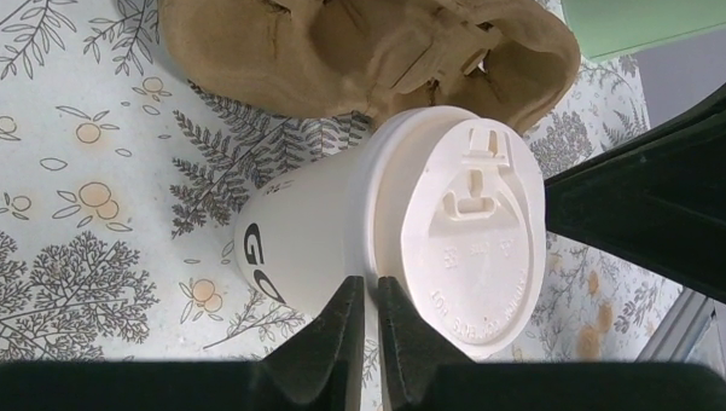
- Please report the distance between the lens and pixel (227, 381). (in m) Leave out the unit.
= 0.038
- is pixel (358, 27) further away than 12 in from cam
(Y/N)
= N
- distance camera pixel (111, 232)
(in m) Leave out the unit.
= 0.209
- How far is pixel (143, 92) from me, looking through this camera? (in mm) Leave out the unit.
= 221
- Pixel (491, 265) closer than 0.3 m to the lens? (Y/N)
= Y
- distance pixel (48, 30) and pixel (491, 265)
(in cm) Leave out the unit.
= 18.6
